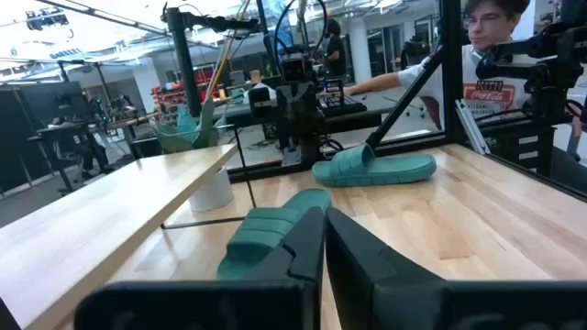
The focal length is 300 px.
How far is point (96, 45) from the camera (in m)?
4.007
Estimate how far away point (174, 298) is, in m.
0.035
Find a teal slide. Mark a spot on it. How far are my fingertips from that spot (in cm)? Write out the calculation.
Where the fingertips would meet: pixel (323, 219), depth ~ 11.0 cm
Teal slide: pixel (355, 170), depth ~ 58.6 cm
Forward = object depth - fingertip depth = 58.6 - 11.0 = 47.6 cm
Right of the fingertips ~ 10.6 cm
Down from the fingertips ~ -1.5 cm
Total distance = sqrt(forward**2 + right**2 + down**2) = sqrt(47.6**2 + 10.6**2 + (-1.5)**2) = 48.8 cm
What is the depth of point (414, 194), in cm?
51.7
